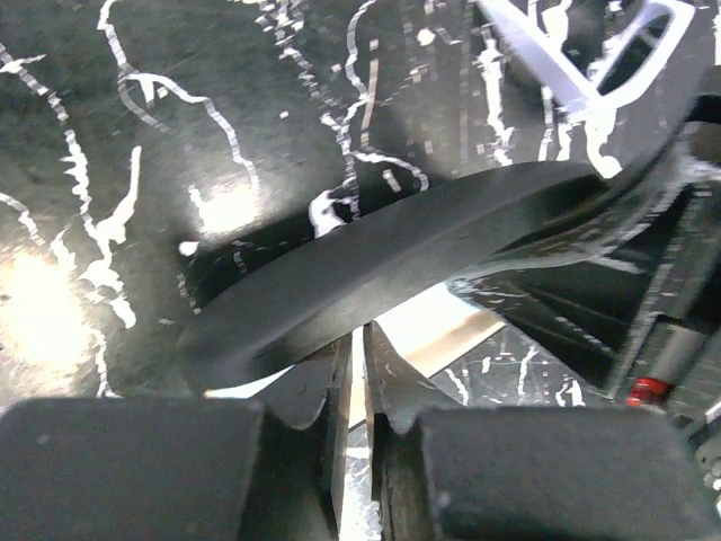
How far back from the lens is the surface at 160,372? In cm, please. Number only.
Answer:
16.9
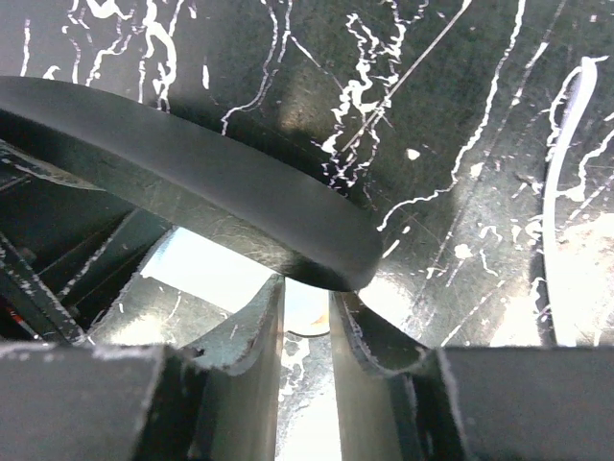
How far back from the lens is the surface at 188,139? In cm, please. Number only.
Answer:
11.8
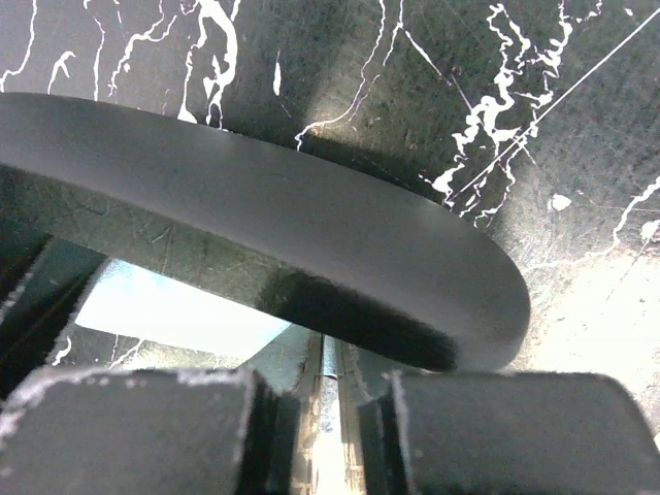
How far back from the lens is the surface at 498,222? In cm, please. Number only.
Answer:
13.3
